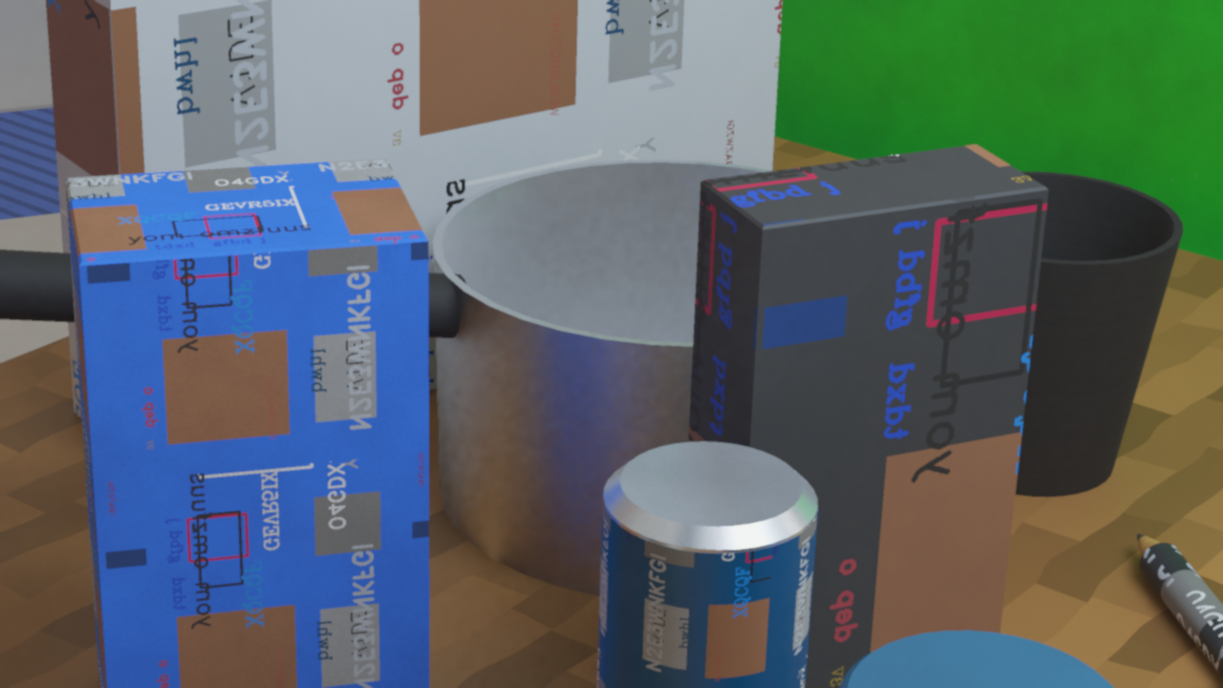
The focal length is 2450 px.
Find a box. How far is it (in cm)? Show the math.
Pixel: (254, 425)
Edge pixels: (83, 443), (428, 421)
Size in the image = sqrt((428 - 83)**2 + (443 - 421)**2) = 346 px
Real size ~ 9.4 cm
Distance = focal length * real size / size in the image = 2450 * 9.4 / 346 = 66.6 cm
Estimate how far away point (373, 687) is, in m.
0.711
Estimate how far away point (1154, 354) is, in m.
1.005
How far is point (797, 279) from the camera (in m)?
0.638
